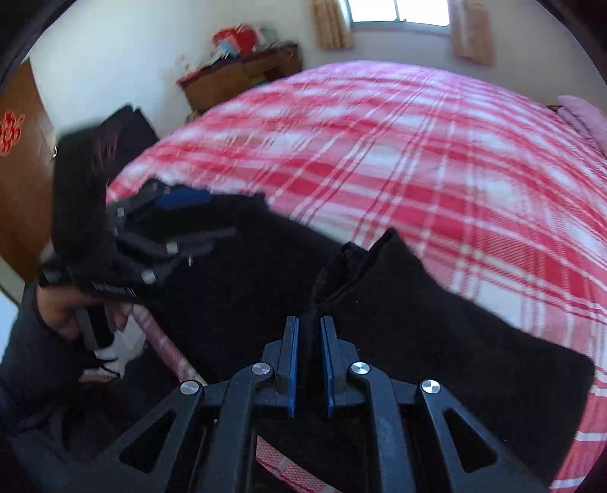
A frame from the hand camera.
Tell me if the surface at [173, 380] is farther away than the surface at [445, 144].
Answer: No
From the camera, how far is the surface at [302, 190]? I need it in m.
Answer: About 0.263 m
Tell me the distance from the camera to the surface at [386, 339]. I need it in m.
Answer: About 0.133 m
the surface at [186, 319] vs the surface at [470, 332], which is further away
Answer: The surface at [186, 319]
